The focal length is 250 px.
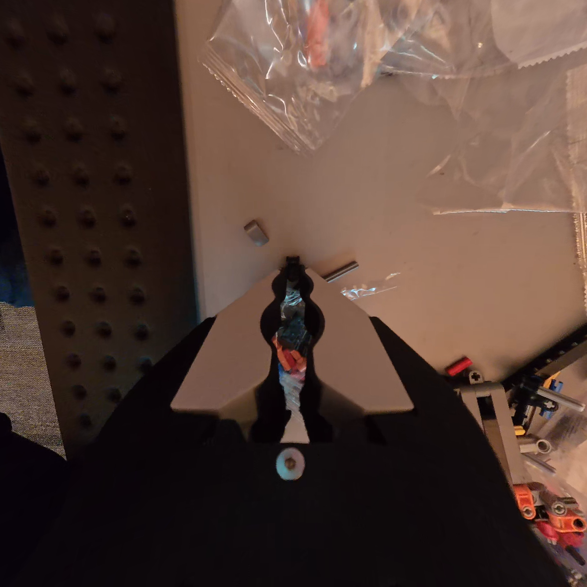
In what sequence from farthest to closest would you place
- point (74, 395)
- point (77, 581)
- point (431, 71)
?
1. point (74, 395)
2. point (431, 71)
3. point (77, 581)

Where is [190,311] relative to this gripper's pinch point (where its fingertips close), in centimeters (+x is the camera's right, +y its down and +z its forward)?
(-6.7, 2.6, 0.6)

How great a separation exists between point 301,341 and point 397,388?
0.309 ft

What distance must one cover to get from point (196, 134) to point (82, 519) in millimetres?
168

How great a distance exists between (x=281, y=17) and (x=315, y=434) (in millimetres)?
246

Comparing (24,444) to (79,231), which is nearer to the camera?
(79,231)

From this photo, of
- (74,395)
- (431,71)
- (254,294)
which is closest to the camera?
(254,294)

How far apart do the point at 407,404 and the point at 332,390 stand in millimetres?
20

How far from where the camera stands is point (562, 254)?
0.142 meters

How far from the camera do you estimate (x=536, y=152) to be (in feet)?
0.433

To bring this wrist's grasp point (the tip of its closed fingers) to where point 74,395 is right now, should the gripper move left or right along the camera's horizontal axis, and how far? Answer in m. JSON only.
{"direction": "left", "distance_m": 0.142}

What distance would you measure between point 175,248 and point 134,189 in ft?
0.117

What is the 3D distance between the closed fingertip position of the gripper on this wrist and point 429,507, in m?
0.123

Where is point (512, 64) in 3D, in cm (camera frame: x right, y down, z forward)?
(10.9, -11.4, 12.2)

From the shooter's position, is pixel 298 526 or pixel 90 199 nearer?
pixel 298 526

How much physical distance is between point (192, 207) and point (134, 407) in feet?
0.404

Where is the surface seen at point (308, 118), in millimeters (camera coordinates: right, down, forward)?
(9, -98, 138)

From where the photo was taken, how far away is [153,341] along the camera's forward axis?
0.148 m

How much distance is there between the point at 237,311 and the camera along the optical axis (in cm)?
9.7

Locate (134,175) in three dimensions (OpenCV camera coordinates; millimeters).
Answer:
(-85, -63, 131)

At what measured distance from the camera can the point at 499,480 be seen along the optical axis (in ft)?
0.167

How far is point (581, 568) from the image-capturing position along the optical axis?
0.158 m

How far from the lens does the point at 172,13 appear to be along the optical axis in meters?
0.130

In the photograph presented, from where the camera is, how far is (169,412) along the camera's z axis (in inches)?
2.45

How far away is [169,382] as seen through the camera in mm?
69

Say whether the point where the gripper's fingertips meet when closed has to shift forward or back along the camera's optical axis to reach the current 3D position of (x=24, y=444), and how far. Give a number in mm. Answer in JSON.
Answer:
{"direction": "forward", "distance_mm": 19}
